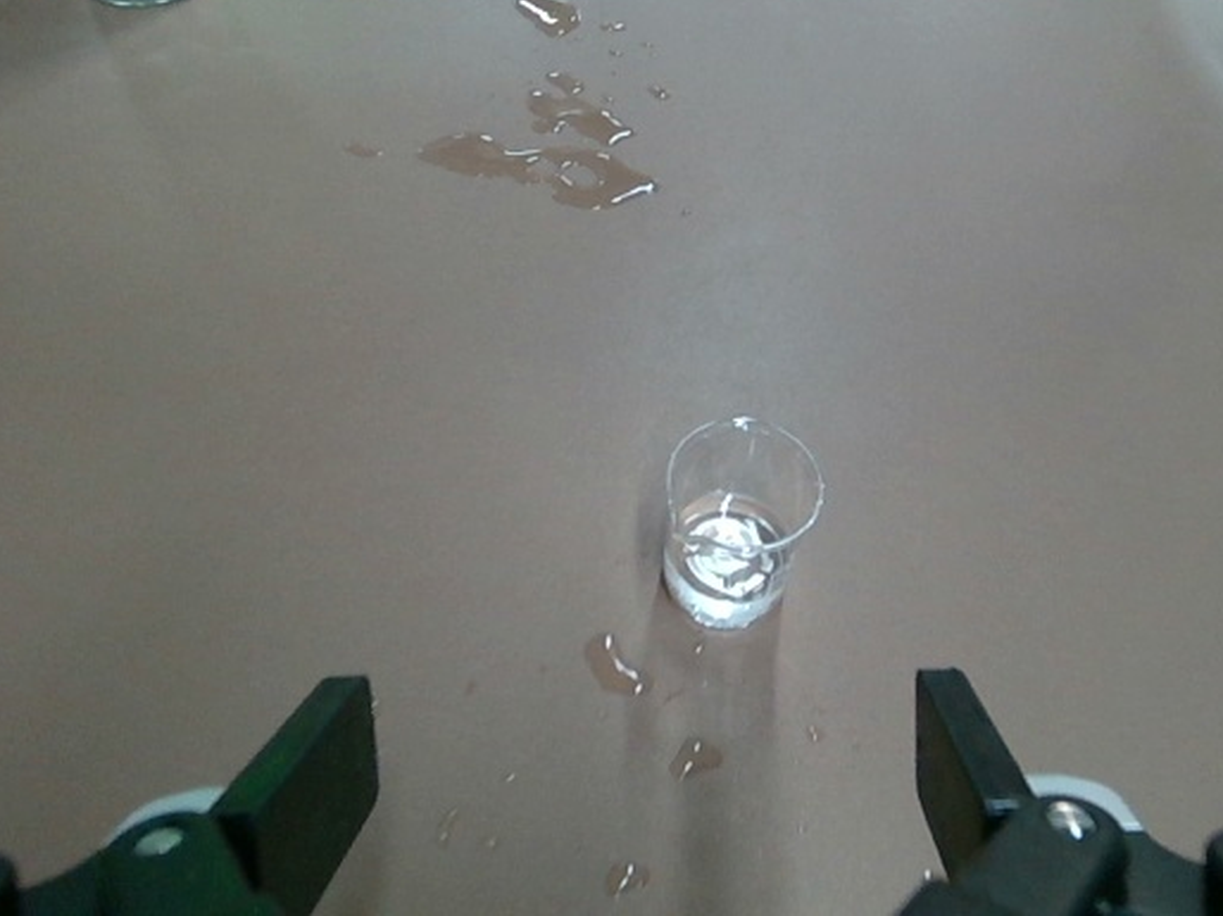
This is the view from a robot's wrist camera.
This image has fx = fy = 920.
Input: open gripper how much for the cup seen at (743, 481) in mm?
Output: 55 mm
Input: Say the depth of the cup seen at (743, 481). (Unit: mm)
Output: 368 mm
